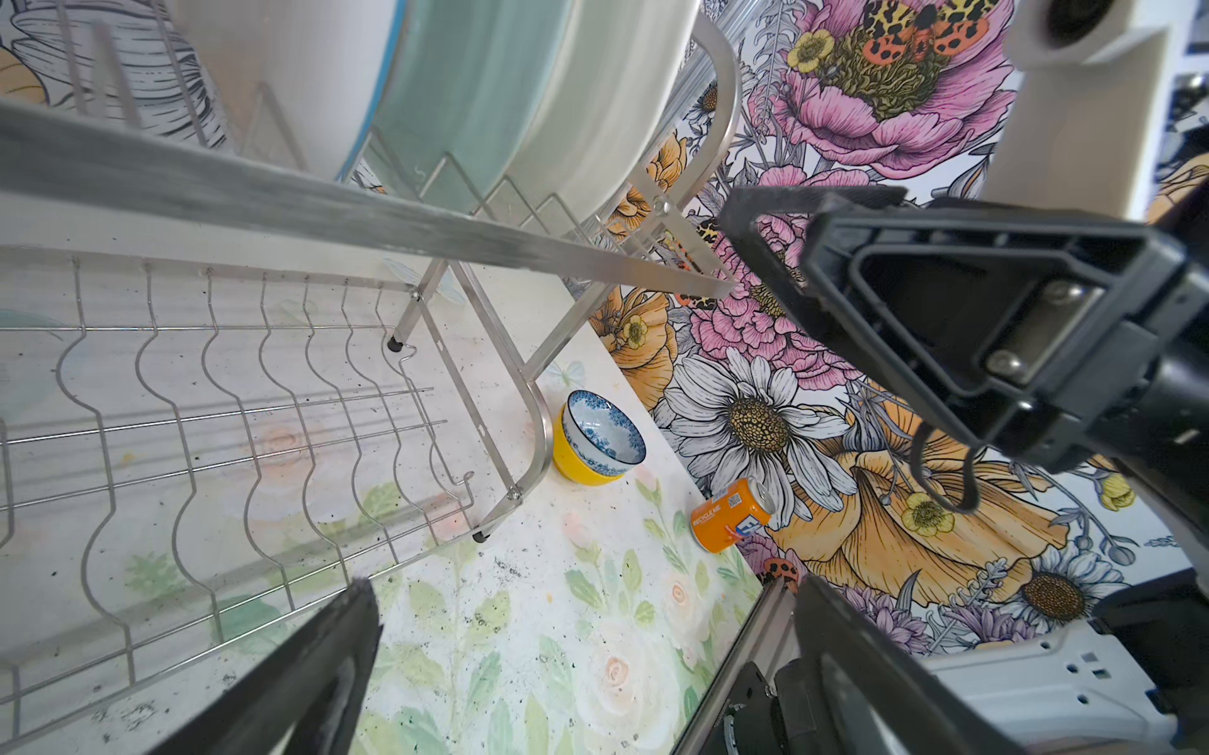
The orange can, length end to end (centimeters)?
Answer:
12.3
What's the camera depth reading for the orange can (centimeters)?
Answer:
60.1
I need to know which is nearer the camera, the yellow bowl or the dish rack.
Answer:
dish rack
